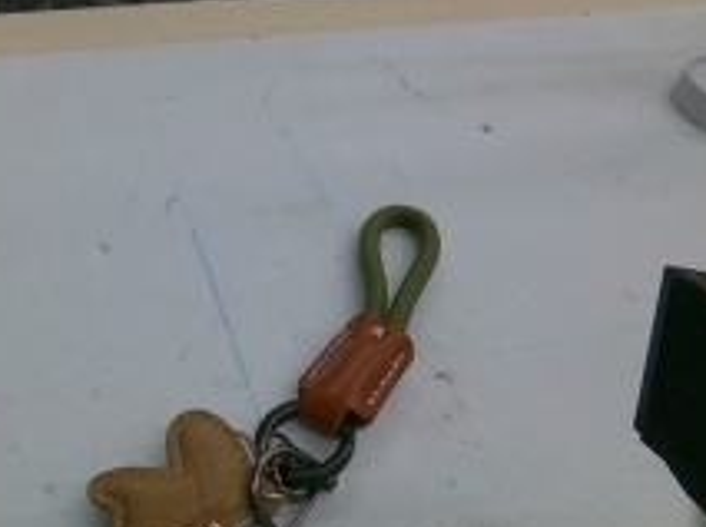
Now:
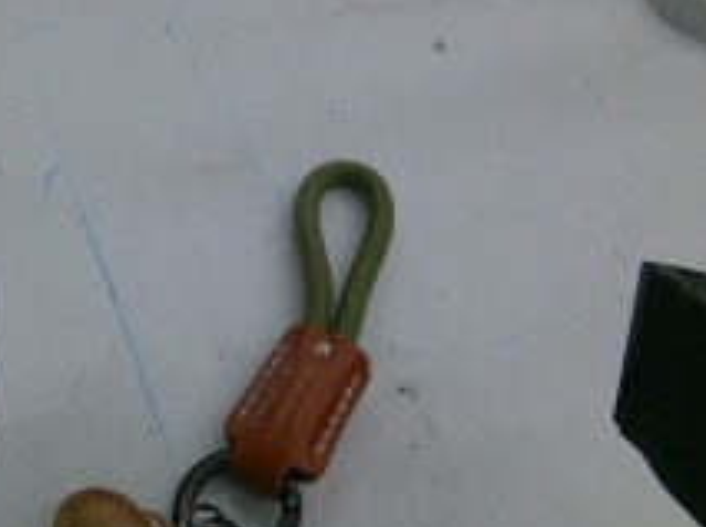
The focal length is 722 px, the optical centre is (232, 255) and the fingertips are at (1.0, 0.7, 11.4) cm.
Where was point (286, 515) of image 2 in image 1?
[342, 445]
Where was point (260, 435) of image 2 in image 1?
[325, 390]
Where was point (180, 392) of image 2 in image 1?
[264, 361]
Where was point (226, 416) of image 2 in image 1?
[299, 377]
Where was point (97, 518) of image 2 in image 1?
[200, 431]
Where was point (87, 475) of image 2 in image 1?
[191, 409]
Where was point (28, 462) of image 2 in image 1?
[145, 398]
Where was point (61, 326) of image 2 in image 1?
[173, 307]
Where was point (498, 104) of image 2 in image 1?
[535, 174]
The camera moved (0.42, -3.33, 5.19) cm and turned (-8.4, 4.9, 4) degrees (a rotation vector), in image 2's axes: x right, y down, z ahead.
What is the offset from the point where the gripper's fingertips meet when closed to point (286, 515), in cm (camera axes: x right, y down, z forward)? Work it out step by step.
In image 1: (342, 445)
Lens distortion: small
Without the rotation = (342, 445) rotated by (8.4, -4.9, -4) degrees = (286, 328)
Shift in y = 328 - 515 = -187 px
Pixels from centre = 328 - 255 = 73 px
Depth = (focal length * move down - pixels from centre * move ahead) / shift = (722 * (-3.33) - 73 * 5.19) / (-187) = (-2404.26 - 378.87) / (-187) = -2783.13 / (-187) = 14.9 cm
Right of the camera = (x - centre x) * depth / focal length = (286 - 232) * 14.9 / 722 = 1.1 cm
Down from the camera = (y - centre y) * depth / focal length = (515 - 255) * 14.9 / 722 = 5.4 cm
Offset = (right, down, depth) - fingertips = (1.1, 5.4, 14.9) - (1.0, 0.7, 11.4) = (0.1, 4.7, 3.5) cm
Between the fingers? no
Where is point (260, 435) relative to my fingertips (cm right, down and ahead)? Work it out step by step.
In image 1: (325, 390)
Lens distortion: small
Without the rotation = (325, 390) rotated by (8.4, -4.9, -4) degrees = (267, 278)
Shift in y = 278 - 435 = -157 px
Pixels from centre = 278 - 255 = 23 px
Depth = (focal length * move down - pixels from centre * move ahead) / shift = (722 * (-3.33) - 23 * 5.19) / (-157) = (-2404.26 - 119.37) / (-157) = -2523.63 / (-157) = 16.1 cm
Right of the camera = (x - centre x) * depth / focal length = (260 - 232) * 16.1 / 722 = 0.6 cm
Down from the camera = (y - centre y) * depth / focal length = (435 - 255) * 16.1 / 722 = 4.0 cm
Offset = (right, down, depth) - fingertips = (0.6, 4.0, 16.1) - (1.0, 0.7, 11.4) = (-0.4, 3.3, 4.7) cm
Between the fingers? no
